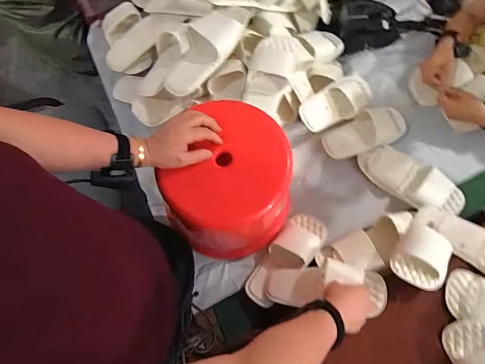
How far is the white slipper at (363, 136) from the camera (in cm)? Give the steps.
Edge pixels: (322, 145), (403, 117)
Physical span across the line of sight: about 21.6 cm
Span in pixels = sqrt((403 - 322)^2 + (145 - 117)^2) = 86 px
Focal length: about 340 px
Distance from the camera = focal length * physical span / span in pixels = 340 * 21.6 / 86 = 85.4 cm
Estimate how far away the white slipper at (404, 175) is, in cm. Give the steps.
Edge pixels: (357, 155), (463, 208)
Physical span across the line of sight: about 28.6 cm
Span in pixels = sqrt((463 - 357)^2 + (208 - 155)^2) = 119 px
Distance from the camera = focal length * physical span / span in pixels = 340 * 28.6 / 119 = 81.7 cm
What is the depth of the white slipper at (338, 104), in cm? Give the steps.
Edge pixels: (302, 122), (369, 85)
Physical span across the line of sight: about 19.3 cm
Span in pixels = sqrt((369 - 302)^2 + (122 - 85)^2) = 77 px
Distance from the camera = focal length * physical span / span in pixels = 340 * 19.3 / 77 = 85.2 cm
